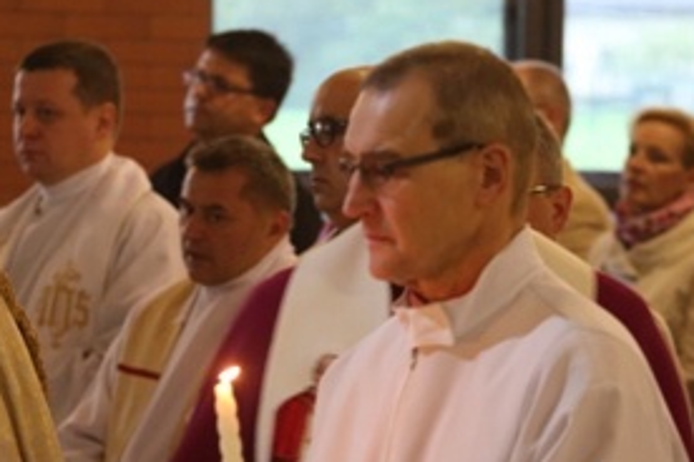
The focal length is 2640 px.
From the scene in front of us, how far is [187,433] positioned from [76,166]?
2592mm

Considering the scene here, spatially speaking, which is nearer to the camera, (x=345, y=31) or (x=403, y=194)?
(x=403, y=194)

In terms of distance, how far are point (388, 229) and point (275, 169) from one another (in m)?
2.16

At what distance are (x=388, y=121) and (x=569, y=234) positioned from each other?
4.39m

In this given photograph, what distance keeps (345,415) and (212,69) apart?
3653 millimetres

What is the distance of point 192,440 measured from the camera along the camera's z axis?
392cm

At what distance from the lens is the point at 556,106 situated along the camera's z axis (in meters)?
6.73

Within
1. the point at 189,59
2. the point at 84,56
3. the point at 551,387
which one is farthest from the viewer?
the point at 189,59

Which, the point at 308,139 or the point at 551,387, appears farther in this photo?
the point at 308,139

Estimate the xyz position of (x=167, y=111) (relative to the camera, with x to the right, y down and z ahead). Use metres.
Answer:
(-0.61, -0.40, 8.92)

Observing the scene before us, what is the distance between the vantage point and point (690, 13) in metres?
10.1

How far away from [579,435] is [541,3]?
279 inches

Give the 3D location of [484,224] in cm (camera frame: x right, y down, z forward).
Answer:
(16, -1, 301)

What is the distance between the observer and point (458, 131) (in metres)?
2.95

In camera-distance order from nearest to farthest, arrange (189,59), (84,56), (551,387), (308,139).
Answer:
1. (551,387)
2. (308,139)
3. (84,56)
4. (189,59)

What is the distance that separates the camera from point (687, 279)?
760 centimetres

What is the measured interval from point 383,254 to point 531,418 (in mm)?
265

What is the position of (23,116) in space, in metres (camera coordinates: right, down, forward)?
(-0.79, -0.28, 6.45)

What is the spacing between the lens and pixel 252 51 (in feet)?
22.0

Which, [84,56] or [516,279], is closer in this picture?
[516,279]

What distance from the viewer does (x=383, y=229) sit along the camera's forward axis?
2979mm

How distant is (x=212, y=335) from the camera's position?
16.8 feet

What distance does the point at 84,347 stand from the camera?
251 inches
